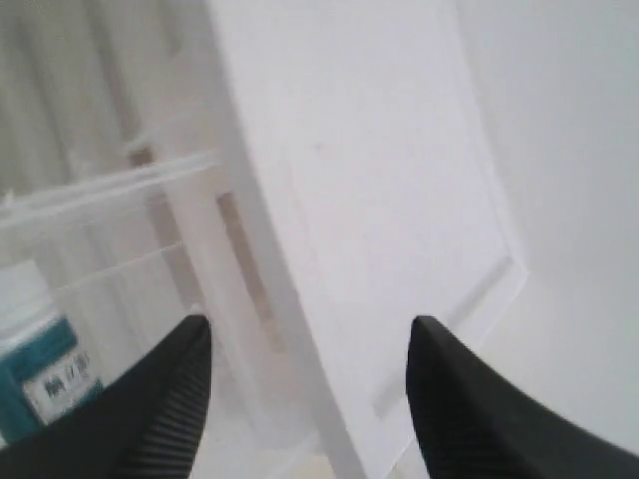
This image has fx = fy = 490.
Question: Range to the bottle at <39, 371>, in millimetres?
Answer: Maybe 174 mm.

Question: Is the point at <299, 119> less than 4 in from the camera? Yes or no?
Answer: No

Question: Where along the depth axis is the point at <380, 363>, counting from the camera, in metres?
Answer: Maybe 0.232 m.

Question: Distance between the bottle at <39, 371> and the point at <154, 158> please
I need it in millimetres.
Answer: approx 120 mm

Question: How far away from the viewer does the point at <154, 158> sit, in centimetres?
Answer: Close to 25.7 cm.

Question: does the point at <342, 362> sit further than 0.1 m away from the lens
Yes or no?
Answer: Yes

